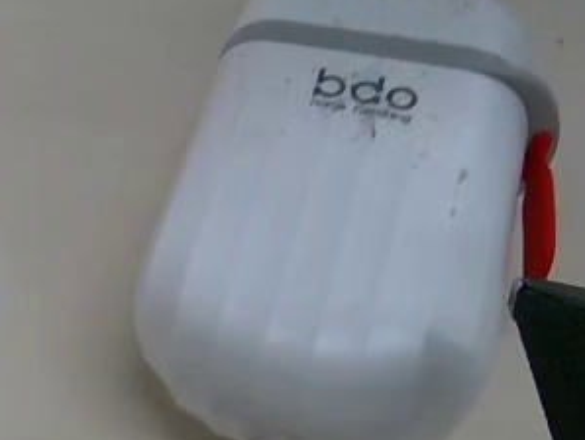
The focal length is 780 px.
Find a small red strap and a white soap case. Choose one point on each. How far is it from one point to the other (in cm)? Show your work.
Small red strap: at (536, 173), depth ≈ 15.7 cm
White soap case: at (319, 307), depth ≈ 12.3 cm
Difference across the image ≈ 5.6 cm
Depth difference = 15.7 - 12.3 = 3.4 cm
Straight-line distance = sqrt(difference across the image^2 + depth difference^2) = sqrt(5.6^2 + 3.4^2) = 6.6 cm
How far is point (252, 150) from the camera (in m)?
0.143
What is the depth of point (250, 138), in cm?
14.5
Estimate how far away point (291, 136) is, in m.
0.144
